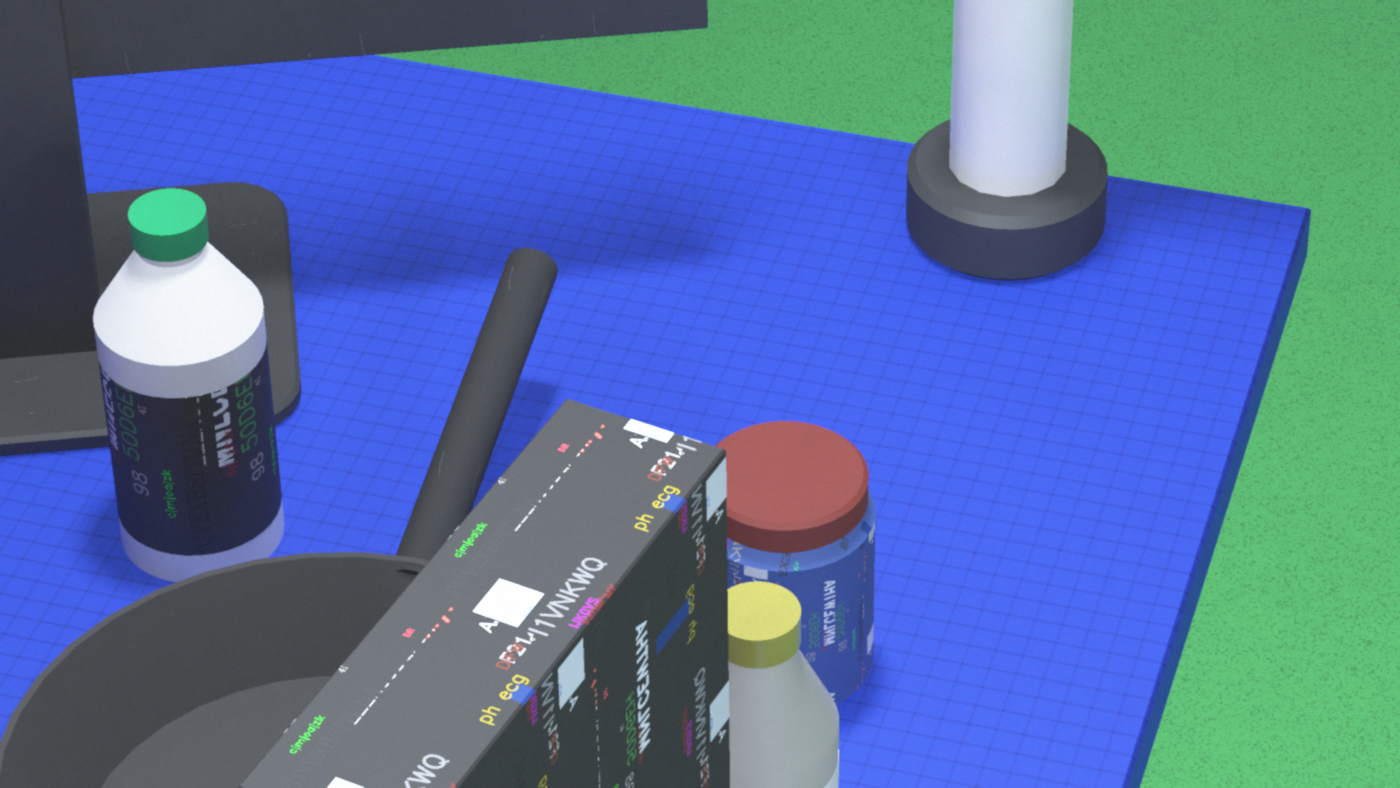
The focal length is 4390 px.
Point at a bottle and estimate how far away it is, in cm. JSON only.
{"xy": [187, 398], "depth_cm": 170.7}
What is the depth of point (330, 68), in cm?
204.5
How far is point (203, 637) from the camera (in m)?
1.704
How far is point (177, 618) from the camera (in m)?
1.699
